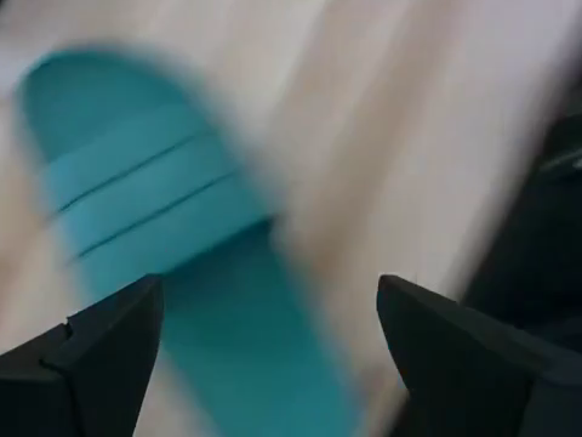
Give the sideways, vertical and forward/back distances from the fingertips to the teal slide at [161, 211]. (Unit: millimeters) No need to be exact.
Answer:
43 mm left, 0 mm up and 68 mm forward in the gripper frame.
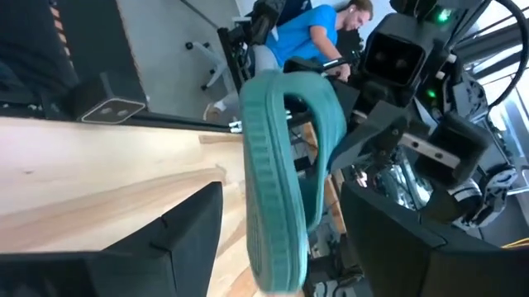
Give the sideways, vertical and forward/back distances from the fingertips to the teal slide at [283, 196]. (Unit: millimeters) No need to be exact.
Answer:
0 mm left, 13 mm down and 17 mm forward in the gripper frame.
